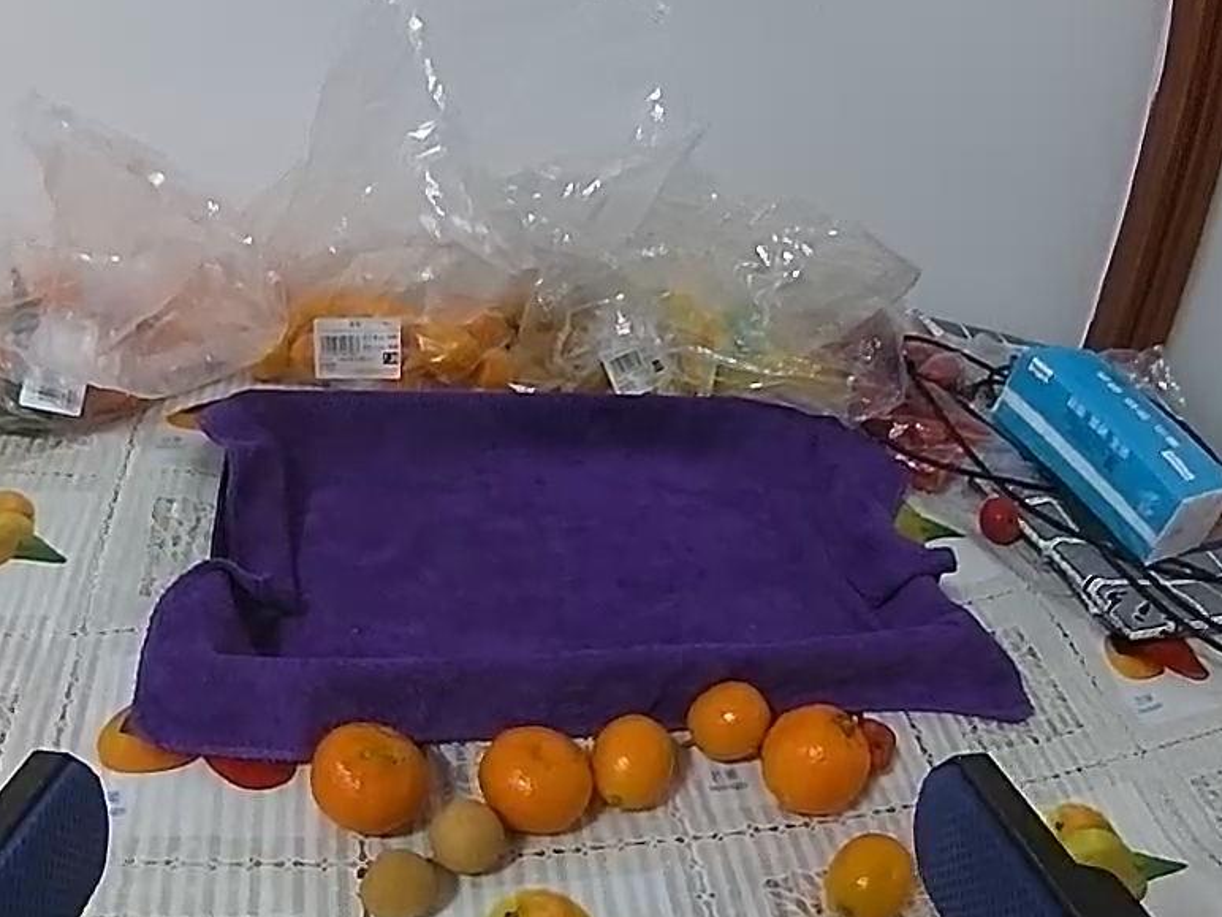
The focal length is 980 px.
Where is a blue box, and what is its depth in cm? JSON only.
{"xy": [1142, 474], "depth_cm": 49.5}
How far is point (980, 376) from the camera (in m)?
0.647
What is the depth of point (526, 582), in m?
0.460
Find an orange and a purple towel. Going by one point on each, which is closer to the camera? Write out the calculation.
Orange: pixel (368, 773), depth: about 32.7 cm
Purple towel: pixel (447, 567), depth: about 46.3 cm
Compare the depths: 32.7 < 46.3
Closer: orange
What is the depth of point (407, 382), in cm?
58.1
